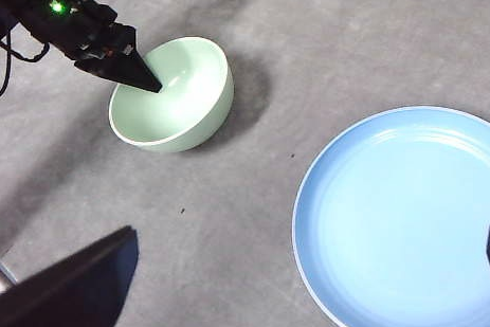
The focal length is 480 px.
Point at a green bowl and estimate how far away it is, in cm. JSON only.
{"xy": [175, 119], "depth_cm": 52.9}
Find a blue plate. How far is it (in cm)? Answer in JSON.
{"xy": [401, 198], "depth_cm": 40.8}
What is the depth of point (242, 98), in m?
0.523
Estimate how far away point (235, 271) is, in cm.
42.1
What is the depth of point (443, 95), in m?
0.451
